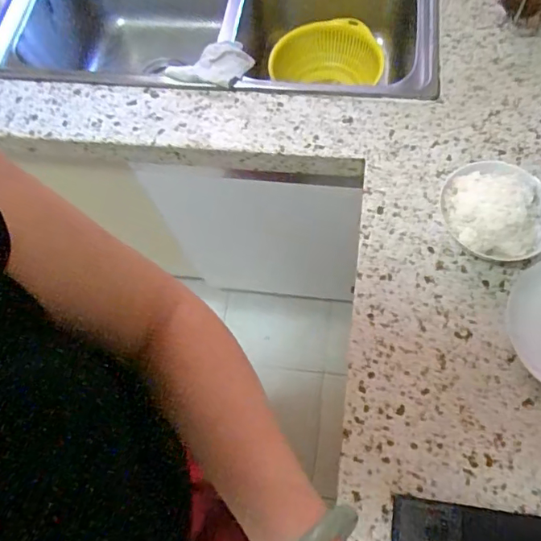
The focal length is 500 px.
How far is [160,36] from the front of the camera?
3.573ft

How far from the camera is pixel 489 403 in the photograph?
56.7cm

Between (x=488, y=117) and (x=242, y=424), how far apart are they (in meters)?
0.597

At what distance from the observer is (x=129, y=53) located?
1.123 meters

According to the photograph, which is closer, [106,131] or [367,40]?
[106,131]

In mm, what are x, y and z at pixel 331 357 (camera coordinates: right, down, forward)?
(169, 238, 1393)

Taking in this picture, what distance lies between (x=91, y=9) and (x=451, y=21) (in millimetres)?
751

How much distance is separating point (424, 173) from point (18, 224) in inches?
21.87

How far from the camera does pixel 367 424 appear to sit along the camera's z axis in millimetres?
574

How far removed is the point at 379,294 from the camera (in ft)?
2.054

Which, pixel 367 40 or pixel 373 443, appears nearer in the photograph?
pixel 373 443

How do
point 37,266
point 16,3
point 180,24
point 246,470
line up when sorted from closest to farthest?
point 37,266 < point 246,470 < point 16,3 < point 180,24

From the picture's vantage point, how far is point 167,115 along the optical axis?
2.493ft

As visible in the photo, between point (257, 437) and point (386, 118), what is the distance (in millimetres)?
538

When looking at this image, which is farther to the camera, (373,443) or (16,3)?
(16,3)

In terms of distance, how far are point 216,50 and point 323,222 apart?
0.370 m

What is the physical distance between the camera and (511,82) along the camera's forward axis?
2.375 ft

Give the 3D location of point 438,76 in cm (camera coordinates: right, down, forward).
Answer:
(25.6, -29.6, 73.2)

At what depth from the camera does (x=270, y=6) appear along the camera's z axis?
3.178ft

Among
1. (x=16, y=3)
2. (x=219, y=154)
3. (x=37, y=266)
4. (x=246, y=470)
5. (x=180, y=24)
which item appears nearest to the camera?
(x=37, y=266)

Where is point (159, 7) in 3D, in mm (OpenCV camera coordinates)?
(-236, -562, 1048)

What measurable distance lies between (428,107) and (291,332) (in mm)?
846

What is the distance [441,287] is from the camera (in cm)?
62.2
